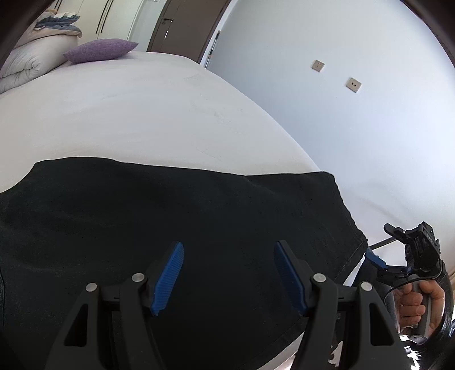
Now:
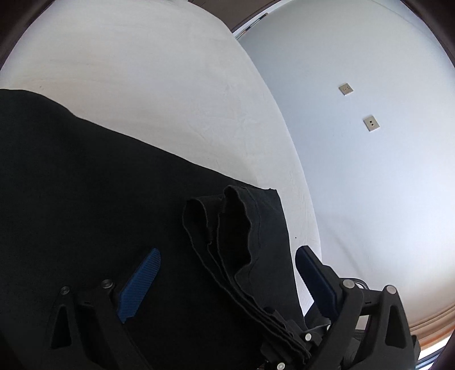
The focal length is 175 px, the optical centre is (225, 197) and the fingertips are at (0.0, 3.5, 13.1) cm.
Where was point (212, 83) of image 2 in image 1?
[203, 117]
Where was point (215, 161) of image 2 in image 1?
[228, 168]
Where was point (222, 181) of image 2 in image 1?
[236, 181]
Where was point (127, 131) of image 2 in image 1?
[159, 163]
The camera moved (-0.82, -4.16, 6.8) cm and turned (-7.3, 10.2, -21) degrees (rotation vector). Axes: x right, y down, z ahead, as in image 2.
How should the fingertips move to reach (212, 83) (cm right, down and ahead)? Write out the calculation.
Same point in image 1: (203, 117)
Lens distortion: too large to triangulate
Depth: about 24.4 cm
Right of the camera: about -2.1 cm
Down from the camera: about -18.9 cm
Offset = (right, down, depth) - fingertips = (-2.1, -18.9, 24.4) - (0.0, 3.5, 13.1) = (-2.1, -22.4, 11.3) cm
Between the fingers? no
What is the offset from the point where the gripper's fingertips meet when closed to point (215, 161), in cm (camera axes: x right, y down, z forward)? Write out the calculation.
Same point in image 1: (228, 168)
Lens distortion: small
Without the rotation = (228, 168) rotated by (7.3, -10.2, 21) degrees = (212, 142)
Disparity in y = 142 - 161 = -19 px
Pixels from centre = 142 - 197 = -55 px
Depth = (focal length * move down - pixels from centre * move ahead) / disparity = (175 * (-4.16) - (-55) * 6.8) / (-19) = (-728 - (-374)) / (-19) = -354 / (-19) = 18.6 cm
Right of the camera = (x - centre x) * depth / focal length = (215 - 225) * 18.6 / 175 = -1.1 cm
Down from the camera = (y - centre y) * depth / focal length = (161 - 197) * 18.6 / 175 = -3.8 cm
Offset = (right, down, depth) - fingertips = (-1.1, -3.8, 18.6) - (0.0, 3.5, 13.1) = (-1.1, -7.3, 5.5) cm
Between the fingers? no
